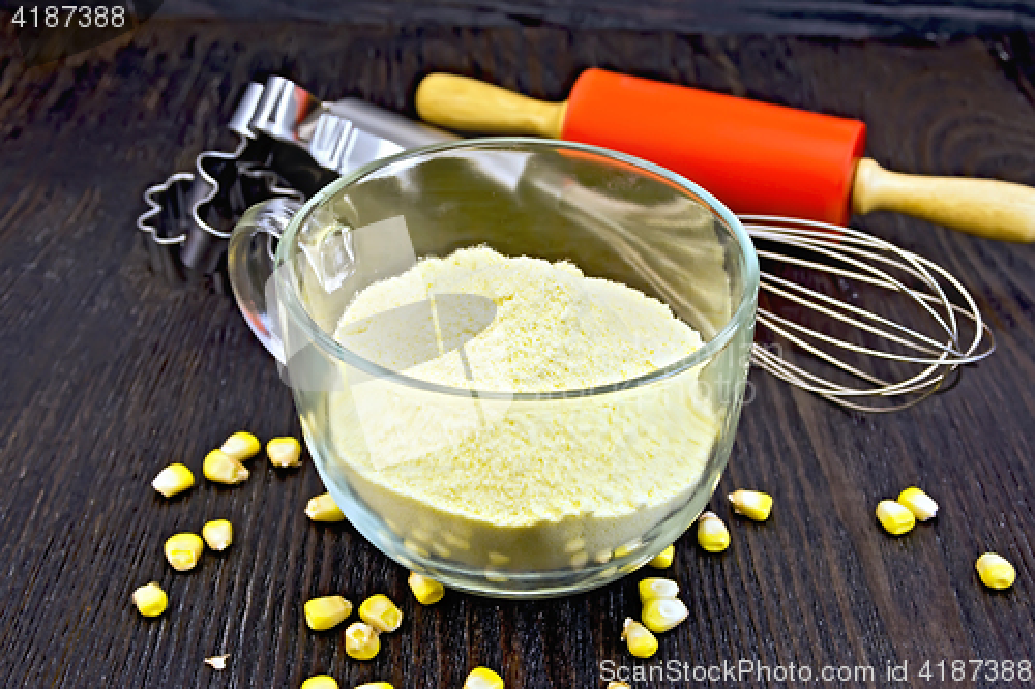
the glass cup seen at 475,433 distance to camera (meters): 0.37
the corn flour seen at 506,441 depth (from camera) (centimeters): 37
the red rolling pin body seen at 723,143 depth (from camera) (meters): 0.55
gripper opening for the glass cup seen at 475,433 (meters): 0.11
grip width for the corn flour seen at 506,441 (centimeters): 9
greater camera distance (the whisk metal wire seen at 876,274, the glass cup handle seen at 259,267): whisk metal wire
